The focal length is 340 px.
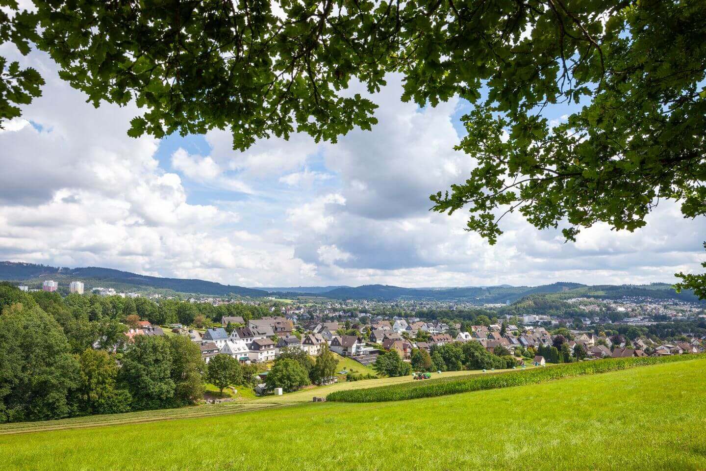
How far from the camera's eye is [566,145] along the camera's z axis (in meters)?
5.59

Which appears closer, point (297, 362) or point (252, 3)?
point (252, 3)

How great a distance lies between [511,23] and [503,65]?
363mm

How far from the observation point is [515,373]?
30.8 meters

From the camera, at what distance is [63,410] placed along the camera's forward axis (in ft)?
145

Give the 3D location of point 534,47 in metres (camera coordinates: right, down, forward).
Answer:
(1.76, -1.82, 3.27)

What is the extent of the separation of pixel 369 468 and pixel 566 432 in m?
5.79

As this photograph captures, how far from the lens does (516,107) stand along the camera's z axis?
3.53 meters

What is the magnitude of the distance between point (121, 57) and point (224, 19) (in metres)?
1.07

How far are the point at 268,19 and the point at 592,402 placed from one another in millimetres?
17030

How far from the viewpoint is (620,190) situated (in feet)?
15.4

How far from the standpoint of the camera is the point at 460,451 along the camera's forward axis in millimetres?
8281

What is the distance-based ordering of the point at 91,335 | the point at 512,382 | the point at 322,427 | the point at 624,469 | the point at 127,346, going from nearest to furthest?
the point at 624,469 → the point at 322,427 → the point at 512,382 → the point at 127,346 → the point at 91,335

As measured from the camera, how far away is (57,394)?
43938 millimetres

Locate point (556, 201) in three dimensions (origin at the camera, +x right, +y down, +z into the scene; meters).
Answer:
(3.33, -0.56, 5.52)

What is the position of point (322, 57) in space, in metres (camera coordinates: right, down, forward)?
(-0.37, -2.14, 4.06)

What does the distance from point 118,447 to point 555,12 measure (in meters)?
15.1

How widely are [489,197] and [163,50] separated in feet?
16.9

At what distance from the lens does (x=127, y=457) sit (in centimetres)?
955

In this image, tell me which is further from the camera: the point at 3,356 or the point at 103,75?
the point at 3,356

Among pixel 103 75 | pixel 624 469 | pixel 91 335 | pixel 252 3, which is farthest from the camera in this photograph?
pixel 91 335

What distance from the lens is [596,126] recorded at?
17.9 feet

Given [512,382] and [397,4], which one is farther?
[512,382]
